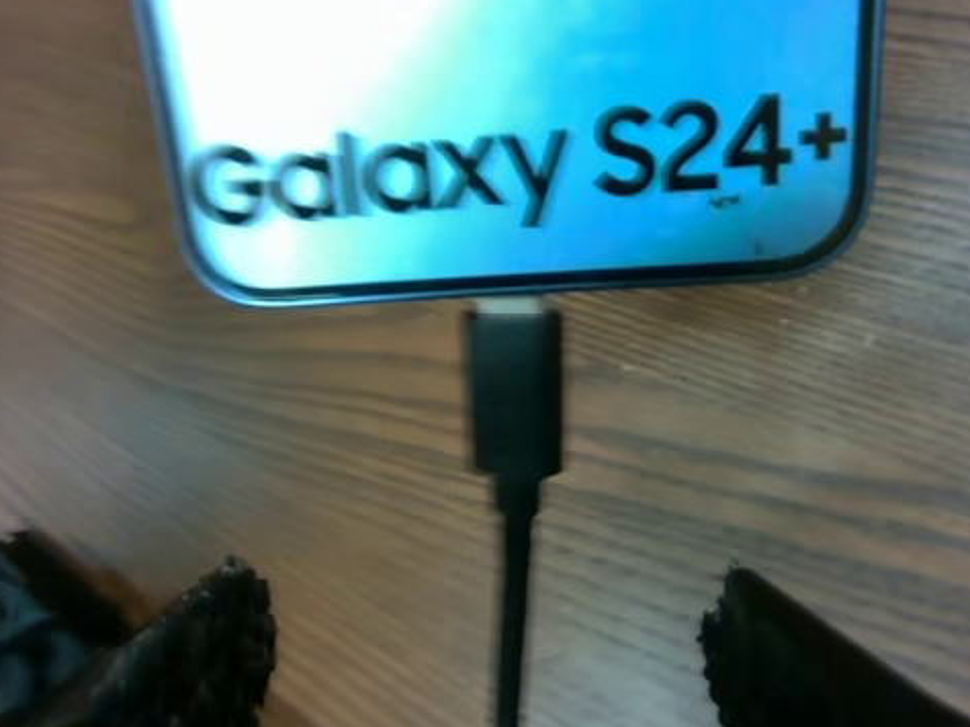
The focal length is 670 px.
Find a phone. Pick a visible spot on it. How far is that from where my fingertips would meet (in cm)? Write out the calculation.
Where the fingertips would meet: at (502, 602), depth: about 9.5 cm
Phone: at (438, 144), depth: about 6.9 cm
Ahead = object depth - fingertip depth = 6.9 - 9.5 = -2.6 cm
Right of the fingertips: about -0.7 cm
Down from the fingertips: about -5.7 cm
Straight-line distance = sqrt(ahead^2 + right^2 + down^2) = sqrt((-2.6)^2 + (-0.7)^2 + (-5.7)^2) = 6.3 cm
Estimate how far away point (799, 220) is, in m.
0.066
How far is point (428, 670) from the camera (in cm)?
24.8
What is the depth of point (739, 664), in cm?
8.7
